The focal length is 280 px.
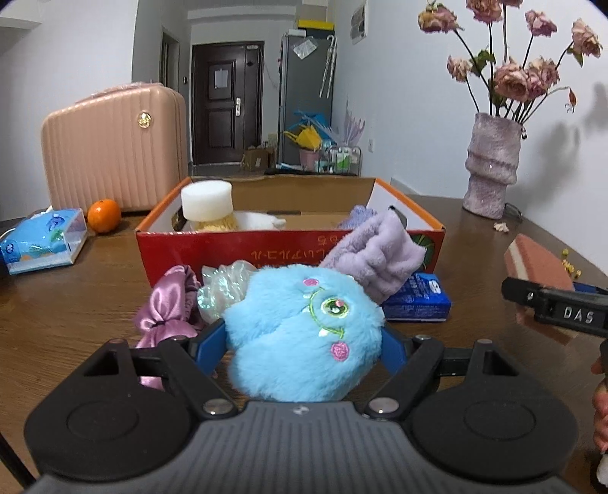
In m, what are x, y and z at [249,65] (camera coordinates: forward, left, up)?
(3.708, 0.840, 2.964)

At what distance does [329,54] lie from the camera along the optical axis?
2377 mm

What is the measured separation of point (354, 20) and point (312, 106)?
1110mm

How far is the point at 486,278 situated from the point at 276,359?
0.34 meters

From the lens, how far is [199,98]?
384.1 centimetres

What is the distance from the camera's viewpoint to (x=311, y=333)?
122 mm

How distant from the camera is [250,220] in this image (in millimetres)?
333

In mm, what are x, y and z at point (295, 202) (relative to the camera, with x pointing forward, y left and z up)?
(477, 12, 88)

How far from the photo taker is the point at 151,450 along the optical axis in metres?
0.04

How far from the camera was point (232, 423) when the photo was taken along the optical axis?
0.174 feet

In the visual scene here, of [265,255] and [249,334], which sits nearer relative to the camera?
[249,334]

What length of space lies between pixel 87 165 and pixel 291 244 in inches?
16.97

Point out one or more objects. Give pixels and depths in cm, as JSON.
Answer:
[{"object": "headband", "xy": [376, 262], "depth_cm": 21.4}, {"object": "blue plush toy", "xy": [304, 334], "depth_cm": 12.1}, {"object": "red cardboard box", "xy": [289, 247], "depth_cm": 26.6}, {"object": "scrunchie", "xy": [167, 304], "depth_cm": 18.8}]

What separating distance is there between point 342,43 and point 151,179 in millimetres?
2617

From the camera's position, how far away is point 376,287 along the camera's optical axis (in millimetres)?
227

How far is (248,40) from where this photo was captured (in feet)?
11.32

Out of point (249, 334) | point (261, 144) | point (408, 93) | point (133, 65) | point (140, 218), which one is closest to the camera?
point (249, 334)

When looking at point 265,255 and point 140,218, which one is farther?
point 140,218
